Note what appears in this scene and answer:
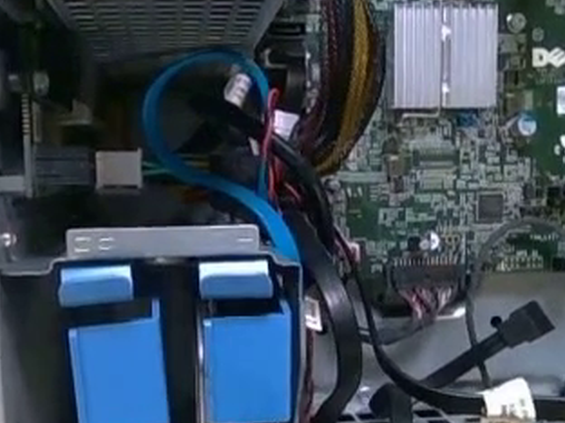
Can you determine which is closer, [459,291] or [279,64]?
[279,64]

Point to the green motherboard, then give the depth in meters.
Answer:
(551, 132), 0.320 meters

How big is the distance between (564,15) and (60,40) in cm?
22.4

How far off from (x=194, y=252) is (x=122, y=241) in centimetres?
1.7

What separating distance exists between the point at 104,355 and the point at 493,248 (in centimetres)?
20.6

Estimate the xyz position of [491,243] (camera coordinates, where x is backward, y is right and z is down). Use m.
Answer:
(-0.315, 0.089, 0.014)

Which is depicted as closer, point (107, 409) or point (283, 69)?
point (107, 409)

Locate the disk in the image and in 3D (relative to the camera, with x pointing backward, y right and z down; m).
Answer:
[250,353], at (-0.165, -0.008, 0.033)

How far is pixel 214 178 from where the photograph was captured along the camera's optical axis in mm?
221

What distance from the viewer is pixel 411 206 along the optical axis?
1.020 ft

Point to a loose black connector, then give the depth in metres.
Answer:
(527,324), 0.288 metres

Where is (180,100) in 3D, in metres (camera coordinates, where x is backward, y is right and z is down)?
(-0.236, -0.034, -0.036)

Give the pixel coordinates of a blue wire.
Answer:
(154,122)

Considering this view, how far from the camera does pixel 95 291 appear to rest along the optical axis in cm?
15.5

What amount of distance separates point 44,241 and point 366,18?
0.119m

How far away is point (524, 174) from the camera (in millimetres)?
318

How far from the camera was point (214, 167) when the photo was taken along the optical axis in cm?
24.0

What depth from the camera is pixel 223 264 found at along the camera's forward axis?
164mm

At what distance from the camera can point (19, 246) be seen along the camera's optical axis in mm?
169

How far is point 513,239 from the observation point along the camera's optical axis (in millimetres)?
319
